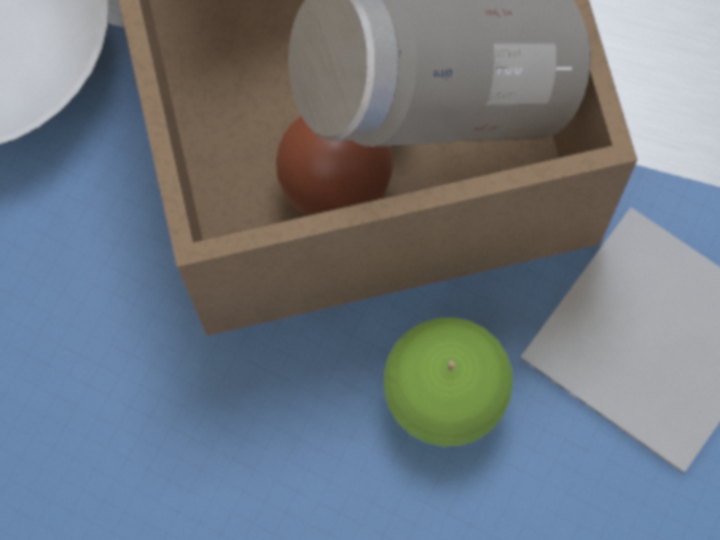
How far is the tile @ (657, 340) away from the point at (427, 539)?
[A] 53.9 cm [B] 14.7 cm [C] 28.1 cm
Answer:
B
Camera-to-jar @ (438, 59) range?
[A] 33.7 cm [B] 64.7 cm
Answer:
B
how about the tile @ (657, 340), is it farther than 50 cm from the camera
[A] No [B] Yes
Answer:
B
